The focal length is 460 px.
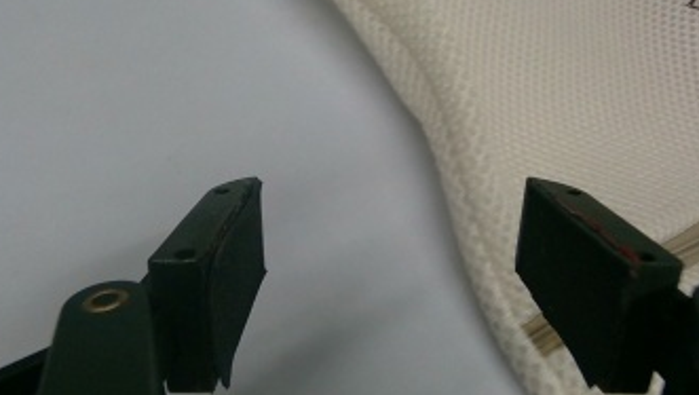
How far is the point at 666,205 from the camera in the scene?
174mm

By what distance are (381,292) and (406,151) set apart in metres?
0.05

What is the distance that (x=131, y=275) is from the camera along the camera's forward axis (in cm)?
13.2

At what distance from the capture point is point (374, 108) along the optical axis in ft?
0.56

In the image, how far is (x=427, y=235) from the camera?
0.15 metres

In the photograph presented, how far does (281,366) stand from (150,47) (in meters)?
0.12

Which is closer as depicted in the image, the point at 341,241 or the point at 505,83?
the point at 341,241

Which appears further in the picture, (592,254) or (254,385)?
(254,385)

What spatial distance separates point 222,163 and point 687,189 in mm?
178

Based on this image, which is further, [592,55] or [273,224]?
[592,55]

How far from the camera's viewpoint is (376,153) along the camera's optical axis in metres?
0.16

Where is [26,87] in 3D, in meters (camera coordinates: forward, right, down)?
(0.153, -0.109, -0.037)

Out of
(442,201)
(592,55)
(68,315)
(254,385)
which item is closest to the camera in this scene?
(68,315)

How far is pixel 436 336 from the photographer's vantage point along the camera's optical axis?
139mm

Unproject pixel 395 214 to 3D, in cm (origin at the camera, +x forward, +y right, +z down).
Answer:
(15.4, 1.6, 0.6)

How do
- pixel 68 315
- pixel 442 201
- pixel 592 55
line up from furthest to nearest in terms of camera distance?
1. pixel 592 55
2. pixel 442 201
3. pixel 68 315

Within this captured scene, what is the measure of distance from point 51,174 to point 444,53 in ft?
0.47

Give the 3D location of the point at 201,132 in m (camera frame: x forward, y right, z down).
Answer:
(0.155, -0.050, -0.022)

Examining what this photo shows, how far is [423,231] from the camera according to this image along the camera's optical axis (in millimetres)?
154

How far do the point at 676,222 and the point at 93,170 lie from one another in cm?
20.7

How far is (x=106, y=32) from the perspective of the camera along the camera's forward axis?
0.17 m

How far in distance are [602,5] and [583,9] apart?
0.043ft

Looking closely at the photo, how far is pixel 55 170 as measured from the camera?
0.466 feet
